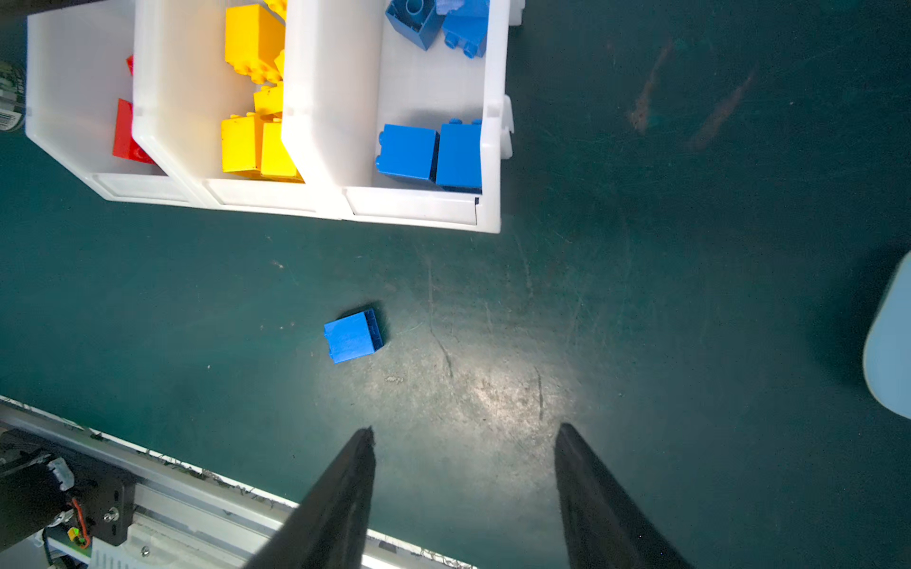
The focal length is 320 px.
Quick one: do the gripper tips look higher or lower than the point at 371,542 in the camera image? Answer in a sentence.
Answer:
In the camera image, the gripper tips appear higher than the point at 371,542.
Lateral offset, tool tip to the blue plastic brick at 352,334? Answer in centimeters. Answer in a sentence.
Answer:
Lining my fingers up with the blue plastic brick at 352,334 takes a sideways move of 8.0 centimeters left.
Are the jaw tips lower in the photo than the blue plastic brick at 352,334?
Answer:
Yes.
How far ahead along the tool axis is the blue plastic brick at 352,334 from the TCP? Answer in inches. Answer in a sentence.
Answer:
Moving straight along its axis, the tool tip reaches the level of the blue plastic brick at 352,334 after 5.7 inches.
